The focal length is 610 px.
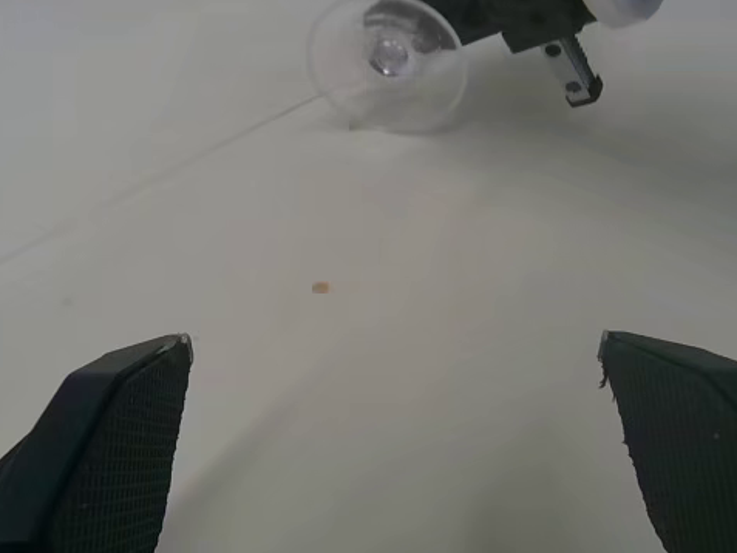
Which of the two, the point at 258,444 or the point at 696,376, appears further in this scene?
the point at 258,444

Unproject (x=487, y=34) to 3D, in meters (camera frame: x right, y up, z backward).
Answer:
(0.047, 0.095, -0.242)

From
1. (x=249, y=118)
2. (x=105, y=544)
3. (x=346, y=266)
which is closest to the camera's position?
(x=105, y=544)

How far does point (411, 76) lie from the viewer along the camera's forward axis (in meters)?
0.280

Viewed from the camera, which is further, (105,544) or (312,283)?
(312,283)

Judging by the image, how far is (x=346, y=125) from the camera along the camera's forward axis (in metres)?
0.285

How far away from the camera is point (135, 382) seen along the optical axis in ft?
0.254

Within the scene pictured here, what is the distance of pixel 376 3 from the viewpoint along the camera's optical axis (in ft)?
0.834

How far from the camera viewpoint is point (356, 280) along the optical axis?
0.212 m

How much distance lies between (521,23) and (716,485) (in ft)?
0.641

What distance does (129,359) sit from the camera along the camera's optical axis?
0.083 meters

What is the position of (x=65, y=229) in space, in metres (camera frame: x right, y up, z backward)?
(-0.120, 0.019, -0.236)

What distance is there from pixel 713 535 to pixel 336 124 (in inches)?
9.54

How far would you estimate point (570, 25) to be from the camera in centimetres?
22.2

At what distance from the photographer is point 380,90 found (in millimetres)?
292

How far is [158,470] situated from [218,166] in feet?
0.660

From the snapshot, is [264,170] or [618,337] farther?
[264,170]

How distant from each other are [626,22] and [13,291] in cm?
23.7

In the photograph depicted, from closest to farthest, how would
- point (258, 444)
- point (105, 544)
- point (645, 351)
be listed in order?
point (105, 544), point (645, 351), point (258, 444)

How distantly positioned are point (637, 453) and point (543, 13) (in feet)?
0.584

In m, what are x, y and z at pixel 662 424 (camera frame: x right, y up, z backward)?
(0.041, -0.021, -0.085)

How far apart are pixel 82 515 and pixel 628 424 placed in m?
0.078

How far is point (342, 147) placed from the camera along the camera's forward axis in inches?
10.67
